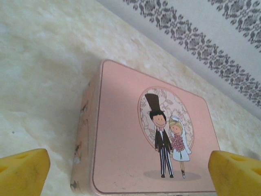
Is the pink tin at column 151, row 138 less than 73 mm from the gripper's fingertips?
No
